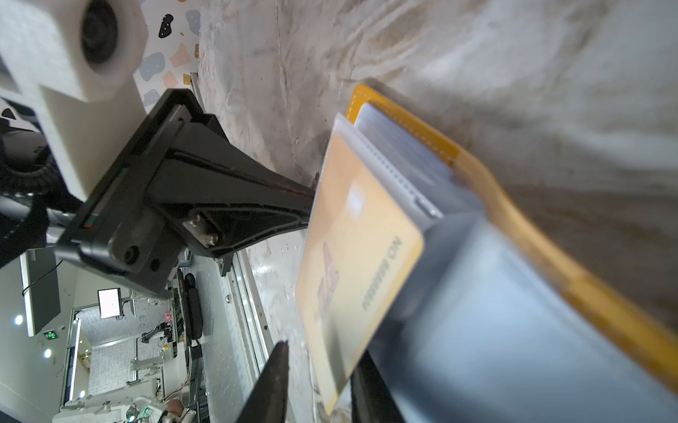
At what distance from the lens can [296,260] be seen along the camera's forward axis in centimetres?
18.3

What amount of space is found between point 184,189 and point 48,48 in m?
0.061

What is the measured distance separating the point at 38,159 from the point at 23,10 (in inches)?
4.51

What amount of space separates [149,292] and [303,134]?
0.118 m

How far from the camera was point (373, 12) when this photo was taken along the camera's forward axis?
108 millimetres

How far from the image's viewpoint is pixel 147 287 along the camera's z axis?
128 mm

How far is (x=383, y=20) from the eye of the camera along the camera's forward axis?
0.342ft

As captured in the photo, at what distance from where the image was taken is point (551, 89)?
0.065 m

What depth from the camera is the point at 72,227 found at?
0.103 m

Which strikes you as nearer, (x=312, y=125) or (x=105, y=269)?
(x=105, y=269)

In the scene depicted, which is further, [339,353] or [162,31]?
[162,31]

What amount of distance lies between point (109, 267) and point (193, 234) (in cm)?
3.7

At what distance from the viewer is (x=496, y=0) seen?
2.86 inches

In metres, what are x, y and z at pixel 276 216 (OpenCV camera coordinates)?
(-0.035, 0.002, 0.144)

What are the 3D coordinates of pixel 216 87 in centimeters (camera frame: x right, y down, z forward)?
(-17.1, -16.1, 34.9)

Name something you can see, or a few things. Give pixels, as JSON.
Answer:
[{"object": "gold credit card", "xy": [355, 257]}]

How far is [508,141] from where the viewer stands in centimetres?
7.3

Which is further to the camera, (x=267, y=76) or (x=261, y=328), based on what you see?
(x=261, y=328)
